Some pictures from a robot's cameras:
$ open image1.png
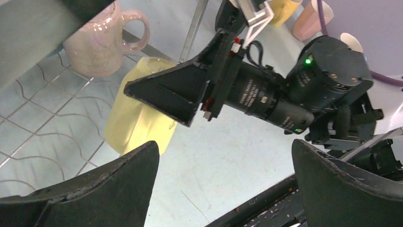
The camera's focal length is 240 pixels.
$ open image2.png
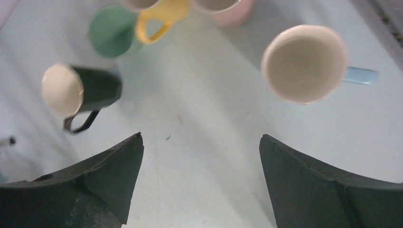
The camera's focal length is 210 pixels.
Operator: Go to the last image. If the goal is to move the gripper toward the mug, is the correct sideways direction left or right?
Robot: right
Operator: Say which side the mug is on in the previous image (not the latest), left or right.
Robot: left
